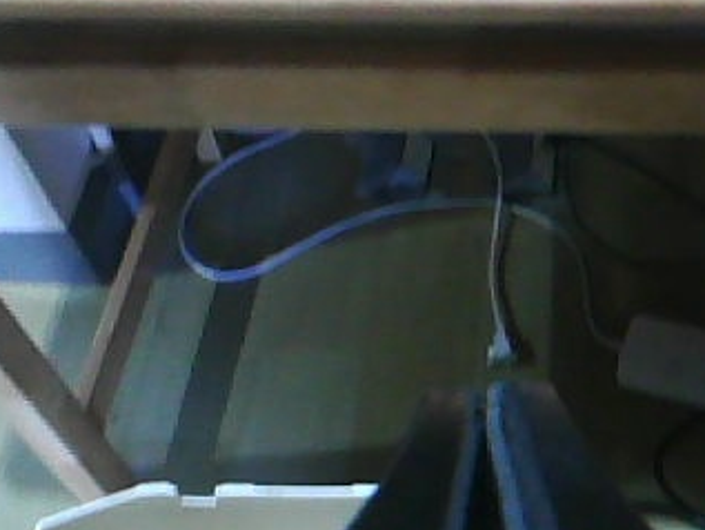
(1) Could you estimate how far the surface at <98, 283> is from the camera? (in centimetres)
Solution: 144.2 centimetres
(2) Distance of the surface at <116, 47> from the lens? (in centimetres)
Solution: 61.1 centimetres
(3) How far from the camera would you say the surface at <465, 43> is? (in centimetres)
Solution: 55.7 centimetres
